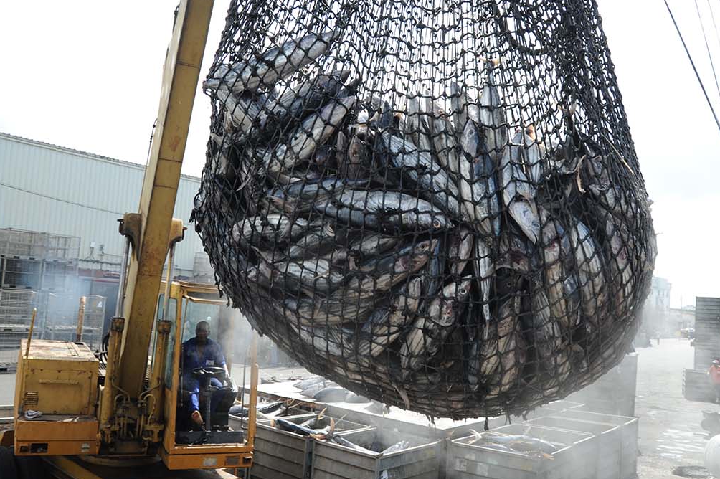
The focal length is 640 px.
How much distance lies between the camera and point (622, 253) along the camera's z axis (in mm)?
2261

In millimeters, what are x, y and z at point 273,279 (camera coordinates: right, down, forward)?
(-299, 137, 2227)

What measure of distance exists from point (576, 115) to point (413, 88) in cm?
67

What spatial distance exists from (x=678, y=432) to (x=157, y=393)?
12.6 metres

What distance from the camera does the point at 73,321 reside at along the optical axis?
1979cm

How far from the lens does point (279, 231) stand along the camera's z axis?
7.34ft

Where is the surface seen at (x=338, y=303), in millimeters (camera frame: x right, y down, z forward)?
(-72, 212, 2129)

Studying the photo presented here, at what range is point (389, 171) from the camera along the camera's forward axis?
219 cm

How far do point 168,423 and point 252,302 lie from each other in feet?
12.6

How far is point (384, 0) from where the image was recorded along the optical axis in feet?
7.94

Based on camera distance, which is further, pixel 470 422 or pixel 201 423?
pixel 470 422

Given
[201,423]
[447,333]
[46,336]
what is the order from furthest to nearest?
[46,336] → [201,423] → [447,333]

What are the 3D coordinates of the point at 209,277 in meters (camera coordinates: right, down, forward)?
(-5.65, 1.43, 24.23)

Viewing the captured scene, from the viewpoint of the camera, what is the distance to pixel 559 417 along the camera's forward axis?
1044 centimetres

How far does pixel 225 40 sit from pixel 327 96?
2.46 feet

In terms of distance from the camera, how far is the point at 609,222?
226 cm

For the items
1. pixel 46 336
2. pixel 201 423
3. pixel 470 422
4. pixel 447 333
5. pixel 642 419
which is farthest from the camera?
pixel 46 336

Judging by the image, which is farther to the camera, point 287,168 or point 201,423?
point 201,423

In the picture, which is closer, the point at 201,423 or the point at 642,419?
the point at 201,423

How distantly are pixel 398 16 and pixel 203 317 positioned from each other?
14.8 ft

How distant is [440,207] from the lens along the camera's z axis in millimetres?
2143

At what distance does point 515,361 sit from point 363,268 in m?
0.60

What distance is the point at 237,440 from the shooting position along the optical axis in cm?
610
